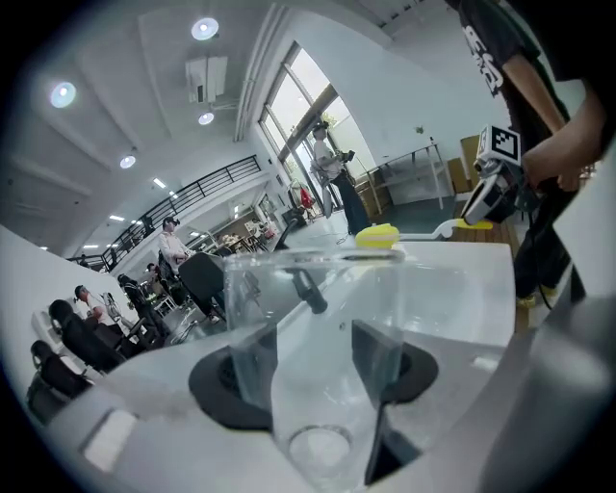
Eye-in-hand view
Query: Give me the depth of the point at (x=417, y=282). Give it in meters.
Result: 0.30
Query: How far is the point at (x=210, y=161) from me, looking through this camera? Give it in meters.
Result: 4.37
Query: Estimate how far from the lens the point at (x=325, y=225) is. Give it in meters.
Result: 3.41
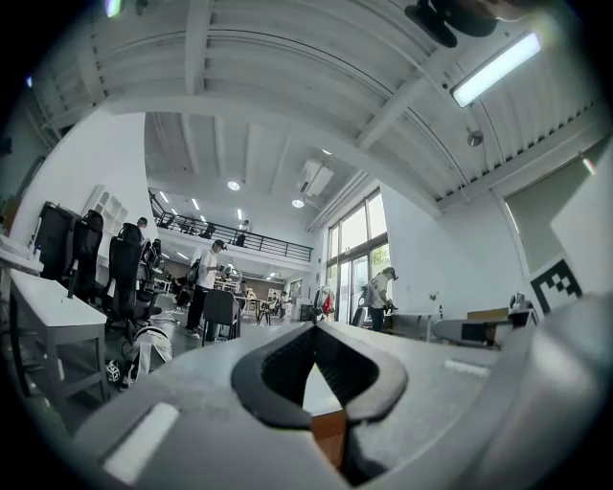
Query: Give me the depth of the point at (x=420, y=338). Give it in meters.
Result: 1.79
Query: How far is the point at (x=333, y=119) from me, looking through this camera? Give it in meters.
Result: 1.21
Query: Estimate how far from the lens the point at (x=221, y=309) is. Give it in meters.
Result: 1.51
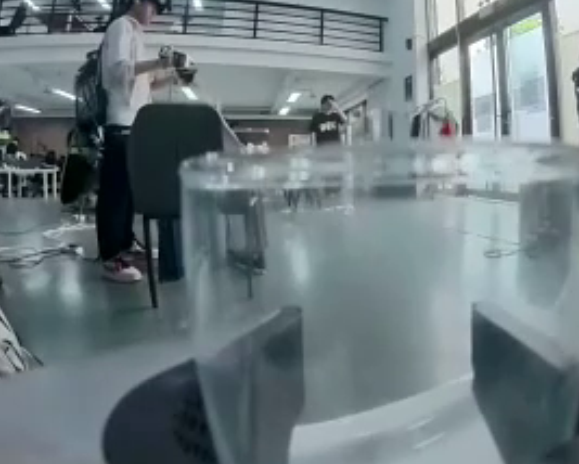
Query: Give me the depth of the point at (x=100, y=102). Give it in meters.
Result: 1.69
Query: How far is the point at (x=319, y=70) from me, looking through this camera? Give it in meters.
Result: 5.35
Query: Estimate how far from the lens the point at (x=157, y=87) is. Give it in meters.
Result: 1.81
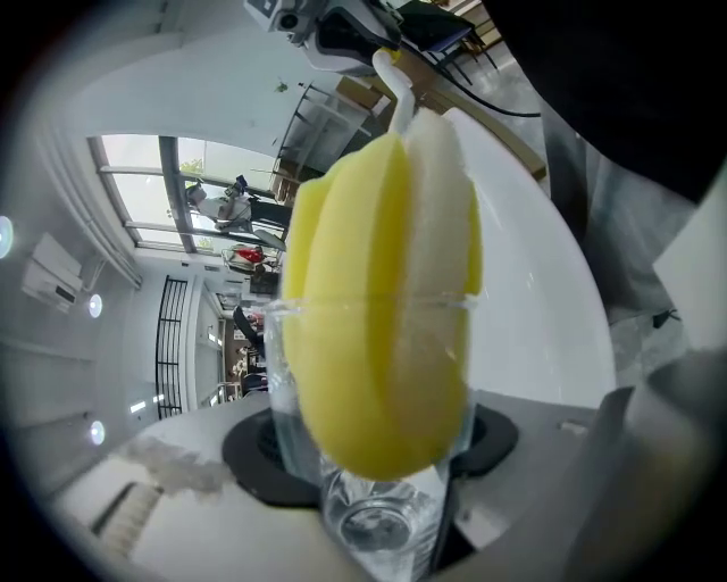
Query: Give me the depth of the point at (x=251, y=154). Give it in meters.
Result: 1.76
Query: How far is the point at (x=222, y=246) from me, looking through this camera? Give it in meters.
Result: 3.51
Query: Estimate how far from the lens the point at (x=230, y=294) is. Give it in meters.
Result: 4.81
